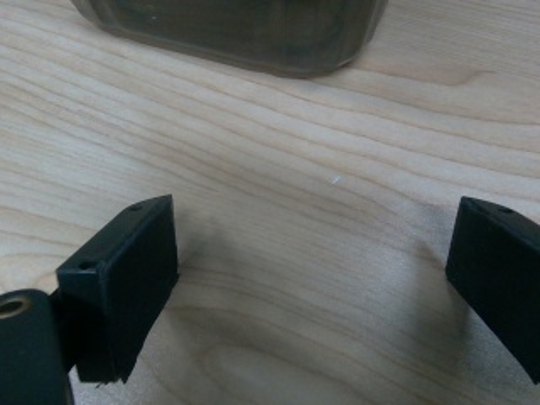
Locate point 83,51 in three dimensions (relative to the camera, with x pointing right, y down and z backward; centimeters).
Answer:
(-7.5, -6.1, -14.8)

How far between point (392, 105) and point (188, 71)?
7.7cm

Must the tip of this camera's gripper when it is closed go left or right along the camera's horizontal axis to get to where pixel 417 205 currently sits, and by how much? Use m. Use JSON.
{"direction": "right", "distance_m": 0.034}

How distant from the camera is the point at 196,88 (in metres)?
0.136

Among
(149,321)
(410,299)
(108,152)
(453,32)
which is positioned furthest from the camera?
(453,32)

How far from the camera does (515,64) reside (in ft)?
0.453

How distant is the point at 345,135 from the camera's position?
124 millimetres

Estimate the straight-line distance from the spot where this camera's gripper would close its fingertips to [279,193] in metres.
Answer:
0.012

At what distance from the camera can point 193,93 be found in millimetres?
135

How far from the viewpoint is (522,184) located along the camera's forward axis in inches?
4.46

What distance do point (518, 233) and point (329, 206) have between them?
0.171 ft

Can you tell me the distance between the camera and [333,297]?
99 mm

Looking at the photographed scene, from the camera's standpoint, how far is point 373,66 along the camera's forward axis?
13.9 cm

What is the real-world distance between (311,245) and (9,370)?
0.075 metres

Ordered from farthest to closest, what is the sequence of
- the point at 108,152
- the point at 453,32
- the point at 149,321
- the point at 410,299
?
the point at 453,32
the point at 108,152
the point at 410,299
the point at 149,321

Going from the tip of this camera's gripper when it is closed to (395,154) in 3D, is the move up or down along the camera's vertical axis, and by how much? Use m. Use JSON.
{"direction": "up", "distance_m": 0.022}

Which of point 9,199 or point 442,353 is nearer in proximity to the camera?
point 442,353

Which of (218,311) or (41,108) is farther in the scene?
(41,108)

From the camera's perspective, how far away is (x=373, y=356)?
0.091m

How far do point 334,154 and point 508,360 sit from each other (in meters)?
0.074

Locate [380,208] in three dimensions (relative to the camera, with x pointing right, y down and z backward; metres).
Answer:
(0.034, 0.002, -0.111)

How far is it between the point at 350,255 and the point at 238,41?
9.0 centimetres

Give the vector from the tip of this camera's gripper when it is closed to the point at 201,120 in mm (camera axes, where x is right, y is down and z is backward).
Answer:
(-35, -35, -17)

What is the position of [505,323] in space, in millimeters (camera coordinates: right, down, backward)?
(46, 24, -71)

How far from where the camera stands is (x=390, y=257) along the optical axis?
10.3 cm

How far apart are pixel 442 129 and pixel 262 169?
64mm
